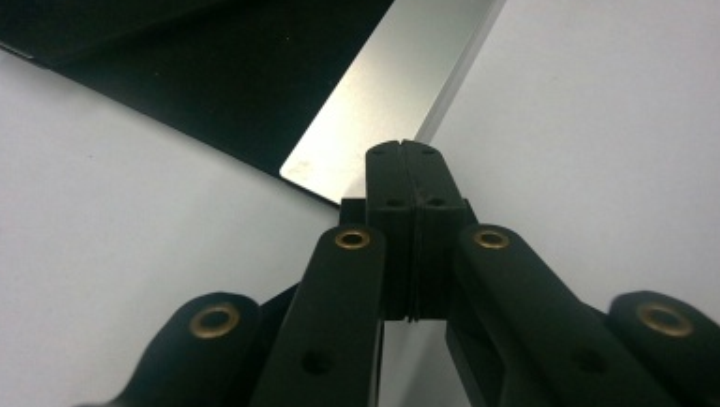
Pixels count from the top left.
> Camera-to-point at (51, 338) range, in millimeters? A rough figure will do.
approximately 105 mm
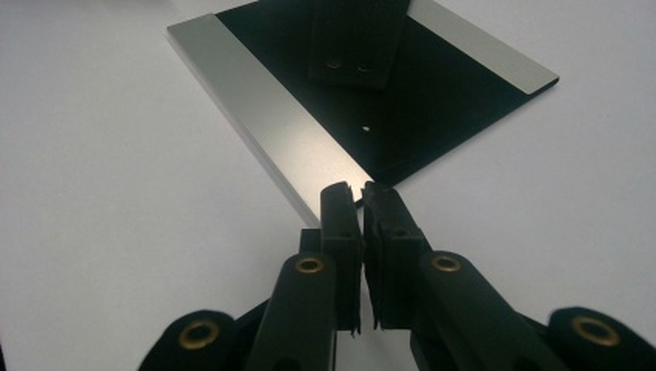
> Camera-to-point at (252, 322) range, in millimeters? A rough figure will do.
approximately 61 mm
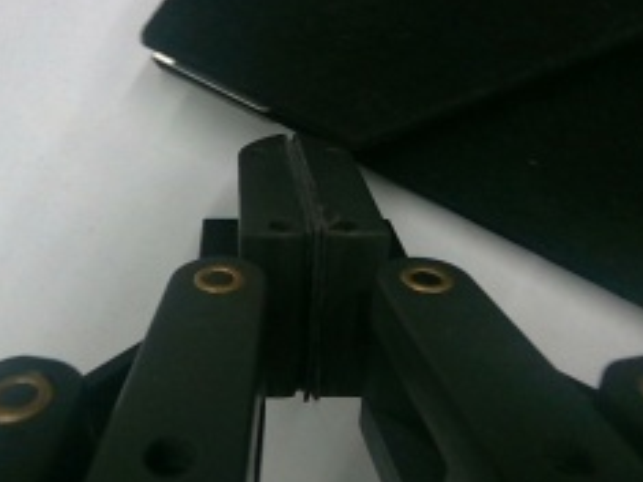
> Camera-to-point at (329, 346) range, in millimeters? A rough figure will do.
approximately 85 mm
